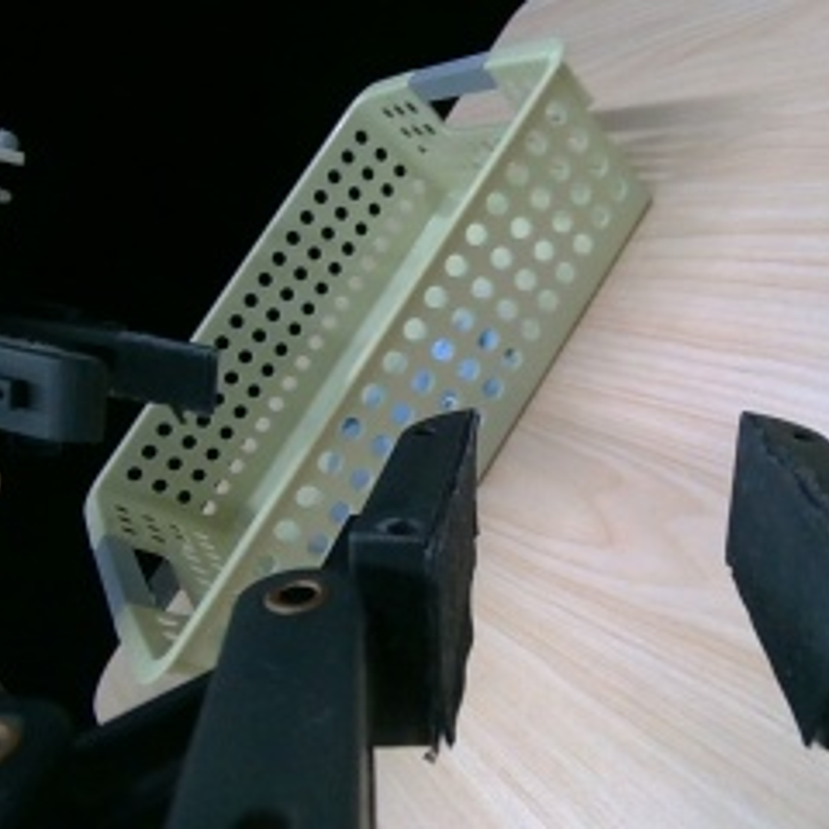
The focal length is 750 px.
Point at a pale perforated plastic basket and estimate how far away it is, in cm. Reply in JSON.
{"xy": [402, 302], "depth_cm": 27.9}
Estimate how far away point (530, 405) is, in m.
0.34
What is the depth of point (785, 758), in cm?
19.3
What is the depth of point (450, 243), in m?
0.29
